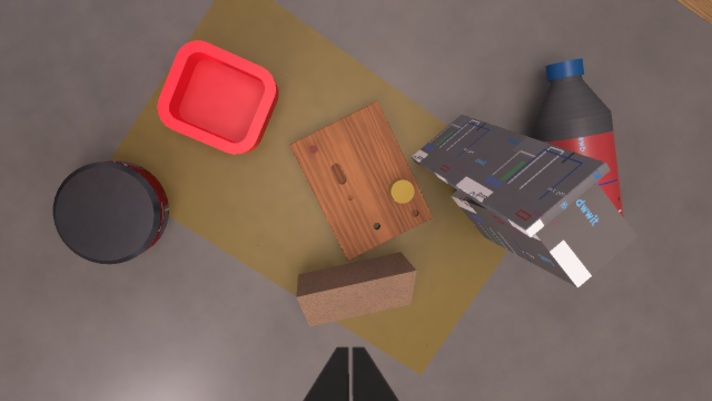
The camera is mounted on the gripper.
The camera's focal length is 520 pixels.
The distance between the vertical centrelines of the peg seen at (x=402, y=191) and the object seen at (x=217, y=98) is 17.2 centimetres.
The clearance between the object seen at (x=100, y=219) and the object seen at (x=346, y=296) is 12.4 centimetres.
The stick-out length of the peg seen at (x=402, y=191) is 1.6 centimetres.
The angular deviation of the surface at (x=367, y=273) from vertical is 0°.
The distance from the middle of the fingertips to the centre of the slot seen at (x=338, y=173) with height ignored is 4.3 centimetres.
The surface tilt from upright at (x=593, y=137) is 88°.
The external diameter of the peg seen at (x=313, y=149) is 0.7 centimetres.
